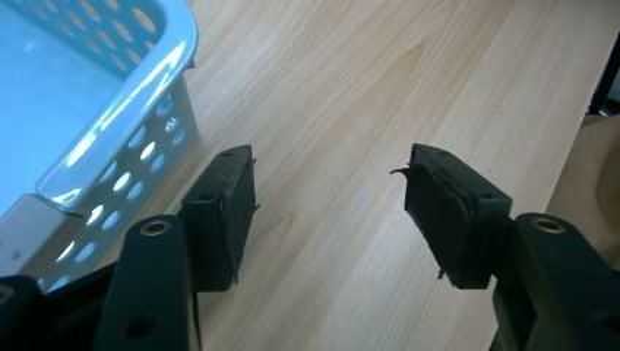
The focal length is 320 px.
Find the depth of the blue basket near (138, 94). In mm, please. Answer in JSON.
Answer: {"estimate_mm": 83}
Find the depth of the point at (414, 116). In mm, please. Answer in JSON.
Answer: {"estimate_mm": 196}
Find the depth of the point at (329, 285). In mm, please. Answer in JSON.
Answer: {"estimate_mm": 160}
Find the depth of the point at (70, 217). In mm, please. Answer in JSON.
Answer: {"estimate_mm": 76}
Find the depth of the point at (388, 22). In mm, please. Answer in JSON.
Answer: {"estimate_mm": 212}
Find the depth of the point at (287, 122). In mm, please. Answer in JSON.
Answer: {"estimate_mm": 180}
